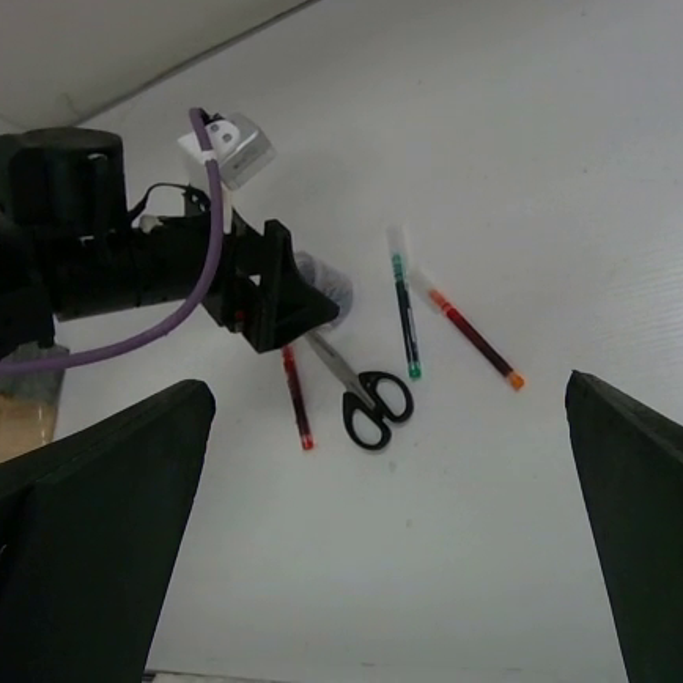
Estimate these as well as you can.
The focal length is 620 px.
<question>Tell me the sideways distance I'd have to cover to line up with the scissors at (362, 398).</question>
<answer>3.2 centimetres left</answer>
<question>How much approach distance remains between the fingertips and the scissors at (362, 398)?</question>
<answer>About 19.6 centimetres</answer>
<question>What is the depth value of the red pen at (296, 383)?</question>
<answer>About 56.1 centimetres</answer>
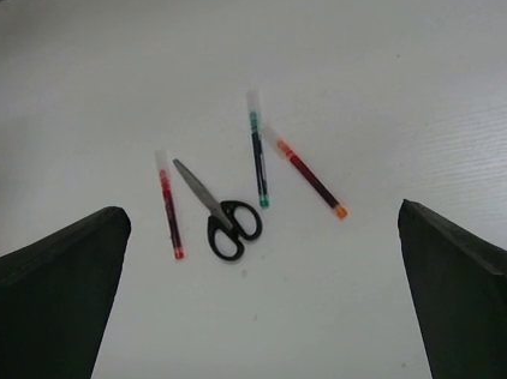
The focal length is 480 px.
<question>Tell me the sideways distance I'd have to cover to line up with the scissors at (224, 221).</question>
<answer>5.3 centimetres left</answer>
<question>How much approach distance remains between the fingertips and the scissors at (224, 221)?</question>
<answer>About 19.4 centimetres</answer>
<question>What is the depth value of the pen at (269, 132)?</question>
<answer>About 53.2 centimetres</answer>
